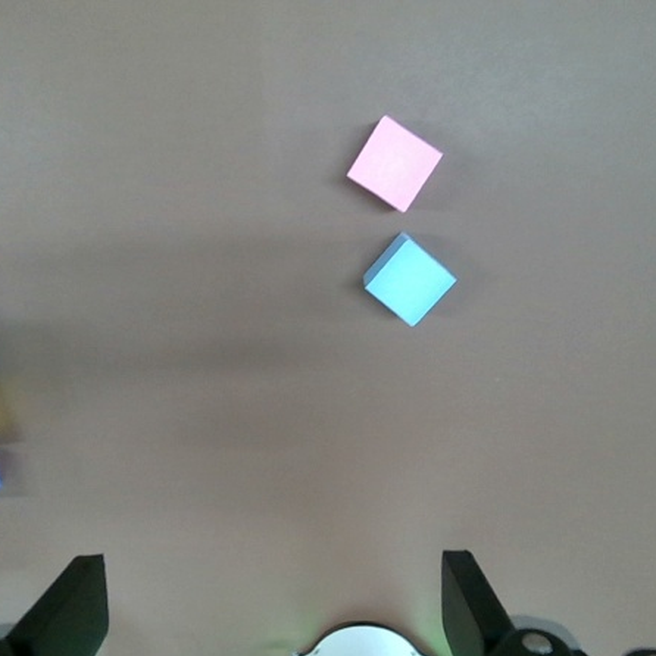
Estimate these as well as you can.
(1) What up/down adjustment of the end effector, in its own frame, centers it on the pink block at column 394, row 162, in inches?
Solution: The up/down offset of the pink block at column 394, row 162 from the tool axis, in the end effector's frame, is 7.4 in up.
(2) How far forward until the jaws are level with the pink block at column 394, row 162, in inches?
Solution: 14.1 in in the pointing direction.
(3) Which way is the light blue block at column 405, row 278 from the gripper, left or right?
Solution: Pretty sure it's right.
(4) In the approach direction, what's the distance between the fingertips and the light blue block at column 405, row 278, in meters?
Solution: Roughly 0.374 m ahead of the tips.
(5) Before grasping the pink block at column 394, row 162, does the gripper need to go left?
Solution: no
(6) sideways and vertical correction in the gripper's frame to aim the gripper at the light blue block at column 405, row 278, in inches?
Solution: It's 3.9 in right and 3.5 in up in the gripper's frame.
